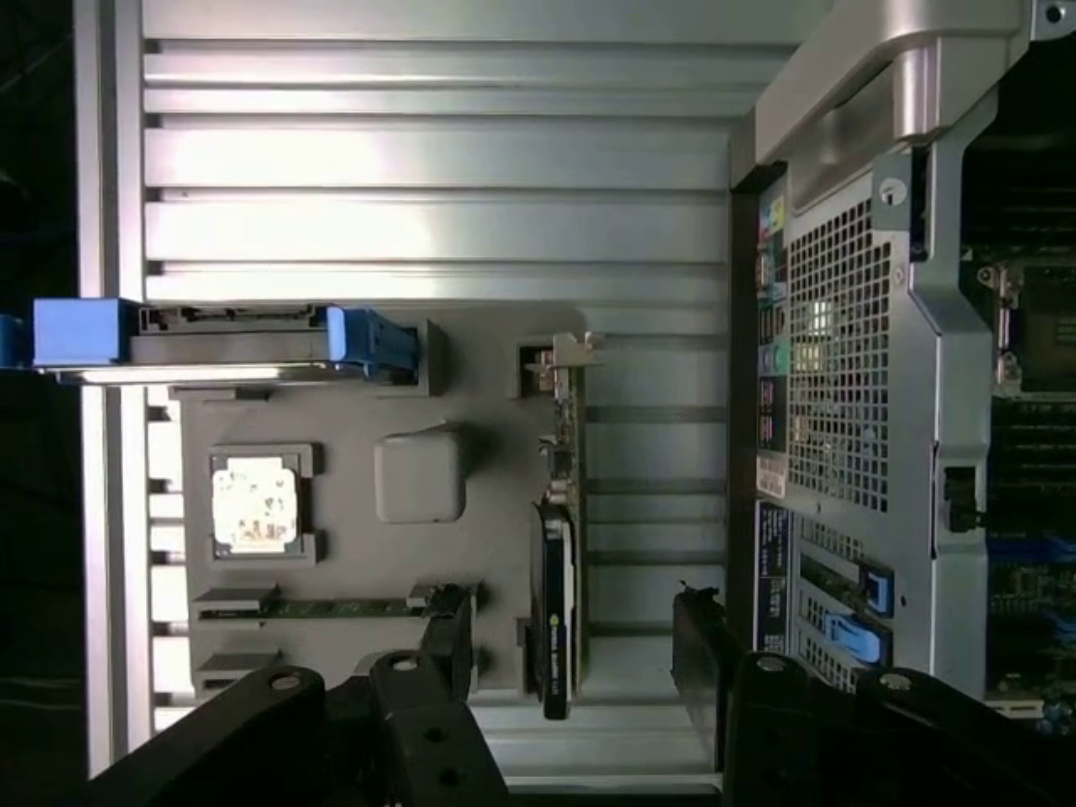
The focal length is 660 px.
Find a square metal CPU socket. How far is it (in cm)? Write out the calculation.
Location: (259, 483)
Edge pixels: (266, 444), (266, 567)
Size in the image = 567 − 444 = 123 px
Physical size ≈ 6.4 cm
Depth = focal length × physical size / size in the image = 660 × 6.4 / 123 = 34.3 cm
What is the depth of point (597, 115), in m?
0.356
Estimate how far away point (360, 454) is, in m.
0.358
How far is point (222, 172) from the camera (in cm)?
35.7
